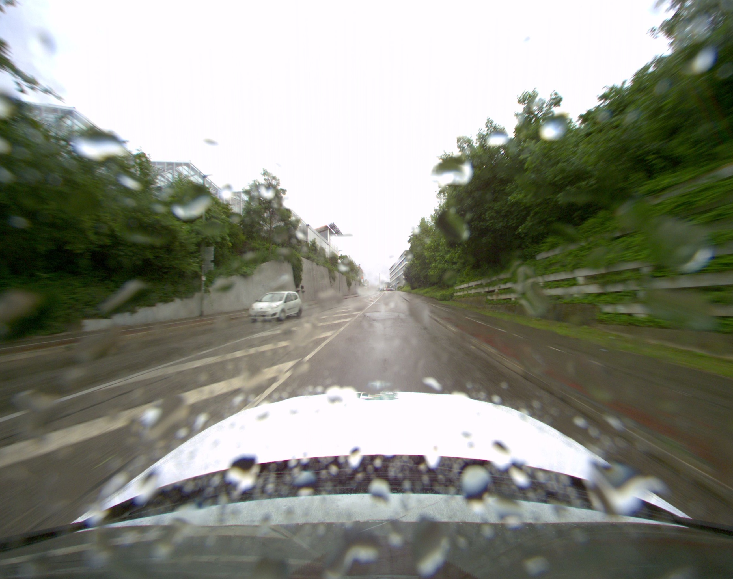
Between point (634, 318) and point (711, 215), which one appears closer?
point (711, 215)

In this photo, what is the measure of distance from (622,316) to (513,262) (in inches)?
335

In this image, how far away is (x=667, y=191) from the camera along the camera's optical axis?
697 centimetres

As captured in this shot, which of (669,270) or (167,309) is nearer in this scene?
(669,270)

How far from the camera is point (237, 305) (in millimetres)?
19508

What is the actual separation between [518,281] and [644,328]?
7291mm

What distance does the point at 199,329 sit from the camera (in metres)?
11.1

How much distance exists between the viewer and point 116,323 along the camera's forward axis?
1125 centimetres

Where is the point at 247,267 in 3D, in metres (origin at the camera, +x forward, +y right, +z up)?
(21.84, -9.85, 1.61)

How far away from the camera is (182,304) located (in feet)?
48.4

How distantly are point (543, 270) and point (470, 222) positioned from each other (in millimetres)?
5058

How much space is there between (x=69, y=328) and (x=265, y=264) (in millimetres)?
14885

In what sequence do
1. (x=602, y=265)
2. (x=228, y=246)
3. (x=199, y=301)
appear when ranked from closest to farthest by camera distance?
(x=602, y=265)
(x=199, y=301)
(x=228, y=246)

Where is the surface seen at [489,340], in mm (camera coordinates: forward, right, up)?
(7041, 3021, -1334)

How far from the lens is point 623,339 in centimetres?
654

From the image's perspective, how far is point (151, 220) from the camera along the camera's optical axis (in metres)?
11.8

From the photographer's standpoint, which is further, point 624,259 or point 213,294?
point 213,294

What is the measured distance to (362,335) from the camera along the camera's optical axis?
8830 mm

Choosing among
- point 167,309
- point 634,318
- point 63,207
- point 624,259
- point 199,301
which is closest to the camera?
point 634,318

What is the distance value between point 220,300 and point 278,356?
14.0 metres

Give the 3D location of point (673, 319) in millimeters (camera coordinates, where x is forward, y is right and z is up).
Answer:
(6007, 6619, -678)

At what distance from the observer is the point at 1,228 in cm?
962

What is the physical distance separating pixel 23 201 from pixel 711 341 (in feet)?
59.9
